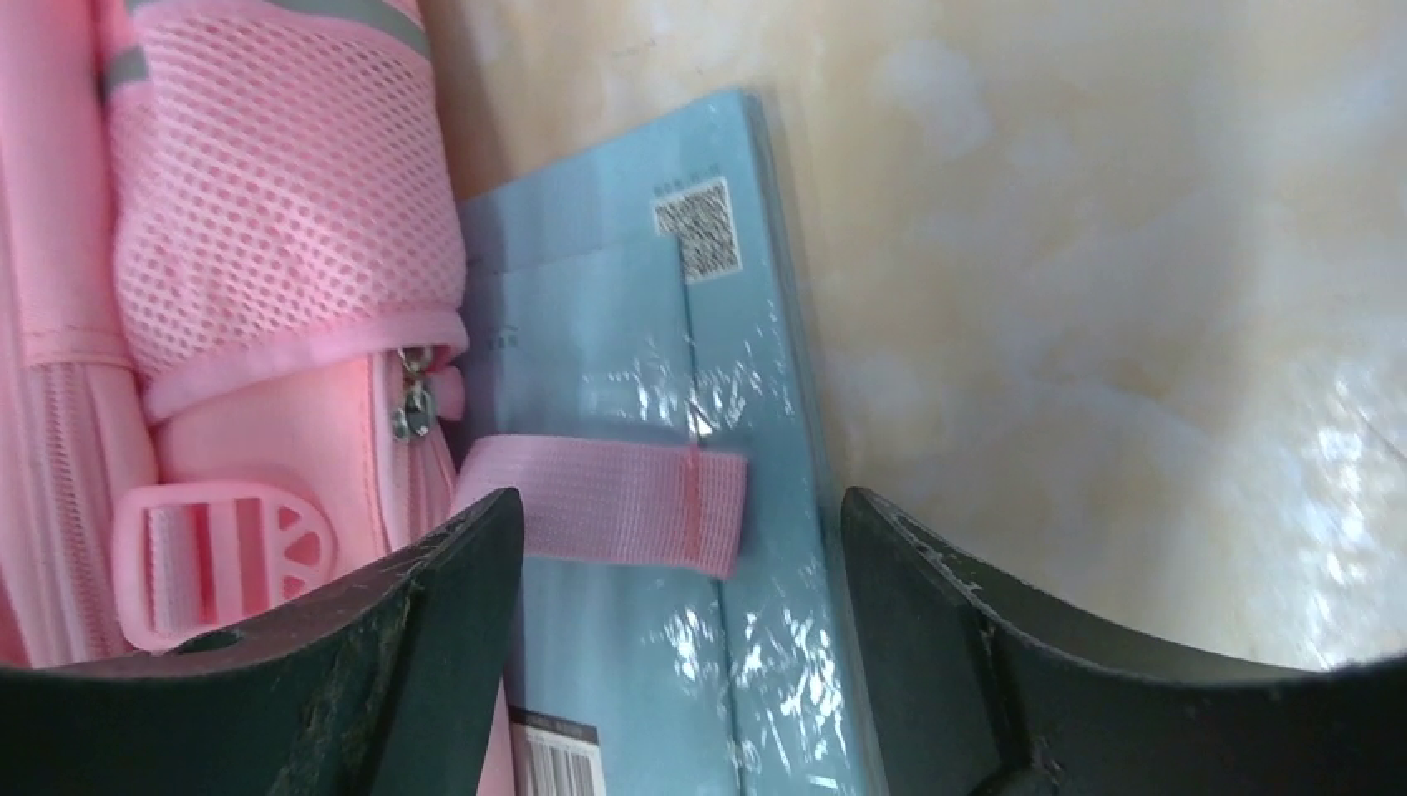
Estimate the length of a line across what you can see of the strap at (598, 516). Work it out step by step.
Physical size ≈ 2.6 cm
Edges: (593, 559), (607, 442)
Size in pixels = √((607 - 593)² + (559 - 442)²) = 118 px
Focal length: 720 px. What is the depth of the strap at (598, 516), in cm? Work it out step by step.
Distance = focal length · physical size / size in pixels = 720 · 2.6 / 118 = 15.9 cm
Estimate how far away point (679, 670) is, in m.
0.164
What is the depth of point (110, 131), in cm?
15.2
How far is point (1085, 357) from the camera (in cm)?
12.5
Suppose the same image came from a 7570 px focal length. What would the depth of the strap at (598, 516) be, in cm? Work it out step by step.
Distance = focal length · physical size / size in pixels = 7570 · 2.6 / 118 = 166.8 cm
